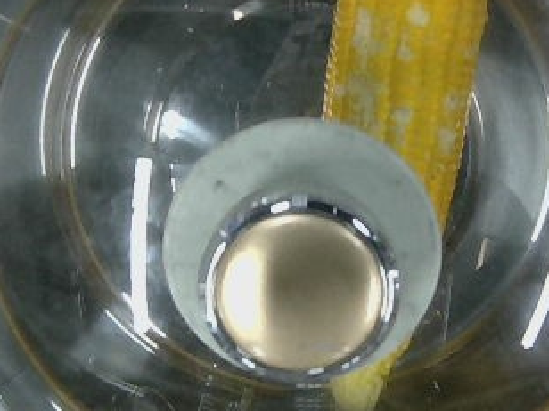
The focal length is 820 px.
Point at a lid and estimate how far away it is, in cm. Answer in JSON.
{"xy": [134, 13], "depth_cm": 29.5}
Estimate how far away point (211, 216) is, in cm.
18.7
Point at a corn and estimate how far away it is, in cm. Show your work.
Position in the image: (410, 13)
Edges: (330, 55), (472, 81)
Size in pixels = sqrt((472 - 330)^2 + (81 - 55)^2) = 144 px
True size: about 4.8 cm
Distance = focal length * true size / size in pixels = 820 * 4.8 / 144 = 27.3 cm
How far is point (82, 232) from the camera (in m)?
0.290
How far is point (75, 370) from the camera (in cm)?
27.3
